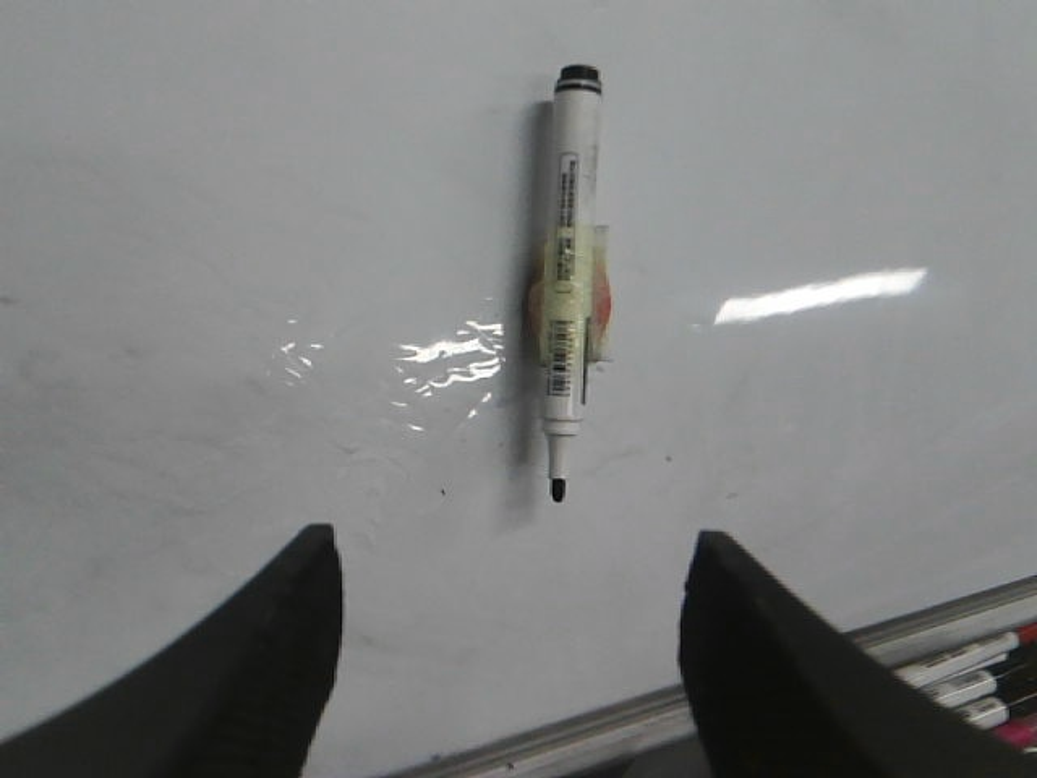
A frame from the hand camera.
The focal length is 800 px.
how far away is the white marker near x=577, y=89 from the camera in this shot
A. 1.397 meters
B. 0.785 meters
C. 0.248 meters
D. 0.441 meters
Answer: C.
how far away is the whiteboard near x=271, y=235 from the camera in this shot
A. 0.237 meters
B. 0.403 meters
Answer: A.
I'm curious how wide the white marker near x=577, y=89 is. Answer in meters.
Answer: 0.014 meters
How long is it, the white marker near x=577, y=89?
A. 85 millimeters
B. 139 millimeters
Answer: B.
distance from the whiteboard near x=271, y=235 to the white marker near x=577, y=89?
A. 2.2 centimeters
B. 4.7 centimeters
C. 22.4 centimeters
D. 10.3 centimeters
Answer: D.
